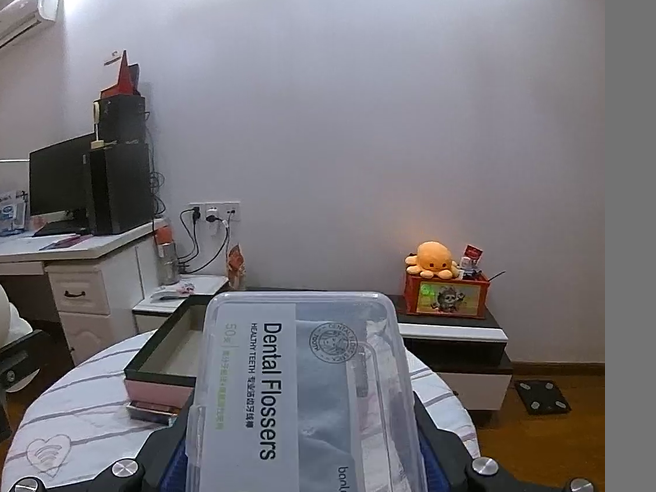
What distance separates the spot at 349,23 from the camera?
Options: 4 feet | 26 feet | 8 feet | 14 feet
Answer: 4 feet
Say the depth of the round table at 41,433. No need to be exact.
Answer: 1 foot
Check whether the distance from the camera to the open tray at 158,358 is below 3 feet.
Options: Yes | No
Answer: Yes
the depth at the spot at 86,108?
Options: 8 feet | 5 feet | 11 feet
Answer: 5 feet
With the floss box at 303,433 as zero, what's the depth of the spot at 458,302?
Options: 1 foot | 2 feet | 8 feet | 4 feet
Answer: 4 feet
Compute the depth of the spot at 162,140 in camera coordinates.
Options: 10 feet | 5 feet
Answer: 5 feet
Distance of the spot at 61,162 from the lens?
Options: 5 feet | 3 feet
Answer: 5 feet
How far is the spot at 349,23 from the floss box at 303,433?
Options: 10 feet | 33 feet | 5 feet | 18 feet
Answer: 5 feet
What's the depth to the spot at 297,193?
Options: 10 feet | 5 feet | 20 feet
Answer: 5 feet
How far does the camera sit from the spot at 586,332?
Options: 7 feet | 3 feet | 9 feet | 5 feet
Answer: 5 feet
